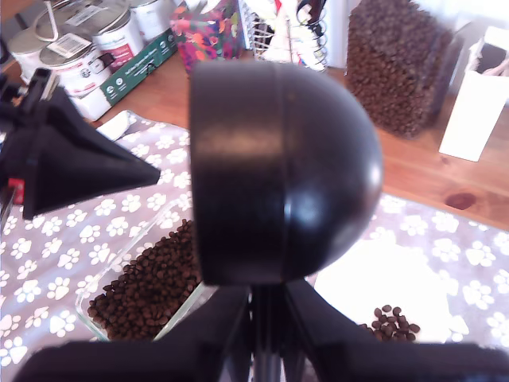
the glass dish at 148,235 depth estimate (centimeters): 53
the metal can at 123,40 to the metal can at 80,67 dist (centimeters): 11
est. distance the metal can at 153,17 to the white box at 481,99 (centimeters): 62
